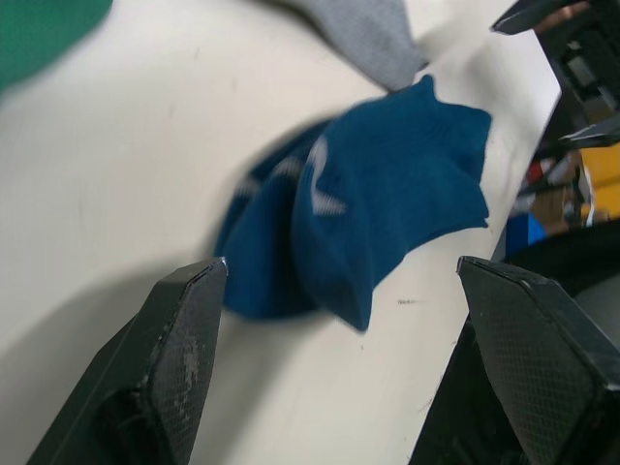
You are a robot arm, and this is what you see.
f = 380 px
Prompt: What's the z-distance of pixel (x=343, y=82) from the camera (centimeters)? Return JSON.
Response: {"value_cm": 21}

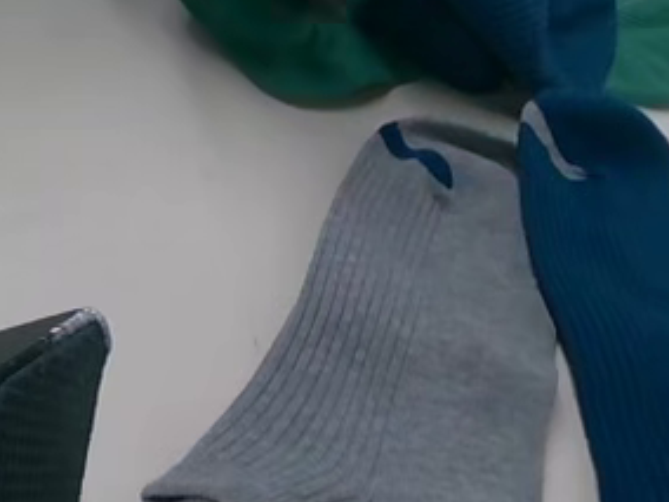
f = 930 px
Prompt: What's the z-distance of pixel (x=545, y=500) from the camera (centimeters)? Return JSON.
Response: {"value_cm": 24}

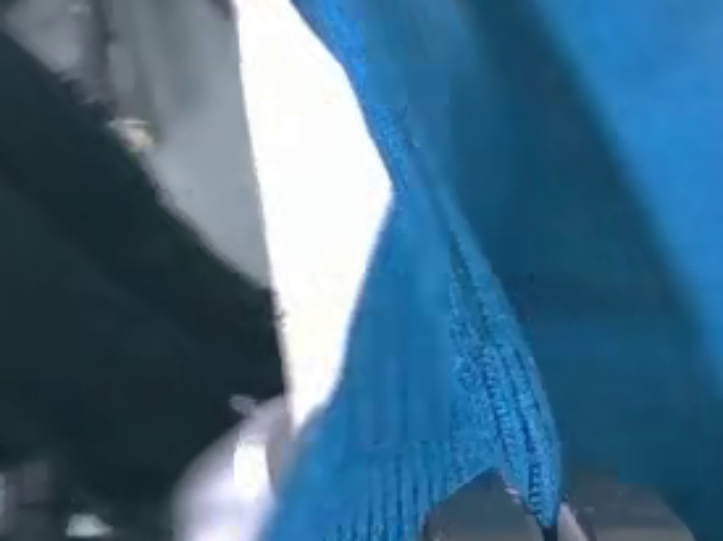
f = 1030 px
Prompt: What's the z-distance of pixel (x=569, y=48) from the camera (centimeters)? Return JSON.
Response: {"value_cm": 19}

